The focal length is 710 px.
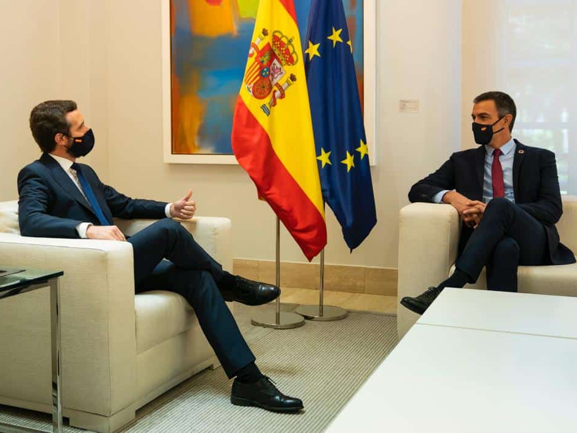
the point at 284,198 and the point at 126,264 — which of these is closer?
the point at 126,264

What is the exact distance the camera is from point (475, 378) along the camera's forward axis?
1507 millimetres

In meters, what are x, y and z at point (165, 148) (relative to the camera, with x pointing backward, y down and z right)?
(-5.04, -0.49, -0.88)

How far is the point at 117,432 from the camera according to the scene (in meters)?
2.41

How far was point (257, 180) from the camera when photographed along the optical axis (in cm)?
358

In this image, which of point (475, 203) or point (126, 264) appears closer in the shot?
point (126, 264)

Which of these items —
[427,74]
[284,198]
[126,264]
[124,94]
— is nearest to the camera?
[126,264]

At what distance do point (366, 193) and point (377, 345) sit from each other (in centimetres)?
93

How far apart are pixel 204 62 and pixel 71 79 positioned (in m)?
0.97

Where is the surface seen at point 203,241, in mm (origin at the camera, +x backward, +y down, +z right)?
(-3122, 111, -377)

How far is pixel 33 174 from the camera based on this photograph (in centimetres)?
281

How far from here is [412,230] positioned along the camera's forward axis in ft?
10.9

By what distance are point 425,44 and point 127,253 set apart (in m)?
2.71

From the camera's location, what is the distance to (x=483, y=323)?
2.02 m

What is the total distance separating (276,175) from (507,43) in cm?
172

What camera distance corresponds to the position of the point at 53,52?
4900 mm

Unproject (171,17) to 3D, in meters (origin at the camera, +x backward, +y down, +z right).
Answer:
(-4.96, -1.40, -0.82)

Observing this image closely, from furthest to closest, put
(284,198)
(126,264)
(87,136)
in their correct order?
1. (284,198)
2. (87,136)
3. (126,264)

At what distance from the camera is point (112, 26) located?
518 cm

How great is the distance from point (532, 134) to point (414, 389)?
317 centimetres

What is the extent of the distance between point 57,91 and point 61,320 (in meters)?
2.97

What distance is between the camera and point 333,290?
4.74 metres

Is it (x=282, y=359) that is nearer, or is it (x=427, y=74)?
(x=282, y=359)
